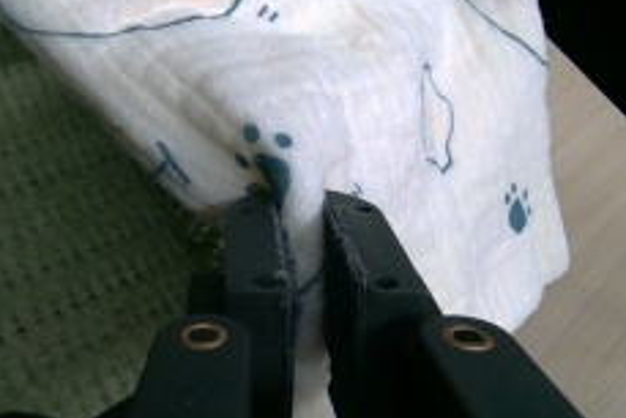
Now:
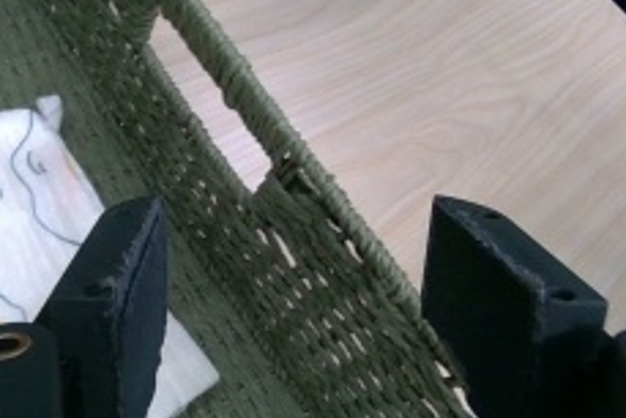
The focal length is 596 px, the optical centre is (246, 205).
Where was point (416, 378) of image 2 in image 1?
hidden
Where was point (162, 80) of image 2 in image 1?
hidden
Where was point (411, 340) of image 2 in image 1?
hidden
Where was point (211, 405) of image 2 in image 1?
out of view
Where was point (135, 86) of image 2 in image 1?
hidden
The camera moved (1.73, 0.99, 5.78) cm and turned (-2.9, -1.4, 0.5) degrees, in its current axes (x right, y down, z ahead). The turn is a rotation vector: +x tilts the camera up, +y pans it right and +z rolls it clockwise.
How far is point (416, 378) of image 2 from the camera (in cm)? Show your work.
Same point in image 1: hidden, so can't triangulate
Depth by eye ≈ 19.1 cm
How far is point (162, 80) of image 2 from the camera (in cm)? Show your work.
Same point in image 1: hidden, so can't triangulate
Depth by eye ≈ 24.8 cm
